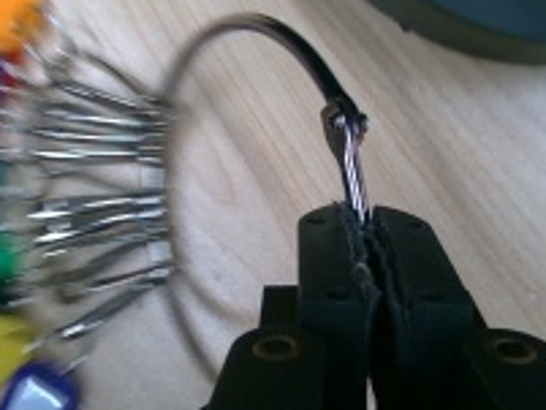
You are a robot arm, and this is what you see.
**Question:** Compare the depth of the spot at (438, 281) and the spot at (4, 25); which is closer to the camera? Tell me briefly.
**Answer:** the spot at (438, 281)

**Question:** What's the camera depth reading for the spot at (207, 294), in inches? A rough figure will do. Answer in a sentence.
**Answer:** Its depth is about 7 inches.

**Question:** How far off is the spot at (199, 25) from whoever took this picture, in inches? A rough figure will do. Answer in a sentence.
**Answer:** I'd say 7 inches.

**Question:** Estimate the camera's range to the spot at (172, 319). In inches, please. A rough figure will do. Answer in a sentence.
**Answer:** The camera is 7 inches from the spot at (172, 319).

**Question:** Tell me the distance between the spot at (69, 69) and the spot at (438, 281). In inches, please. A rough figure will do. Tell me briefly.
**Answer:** Somewhere around 5 inches.

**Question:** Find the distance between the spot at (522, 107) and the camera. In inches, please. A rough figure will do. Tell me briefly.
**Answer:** Close to 6 inches.

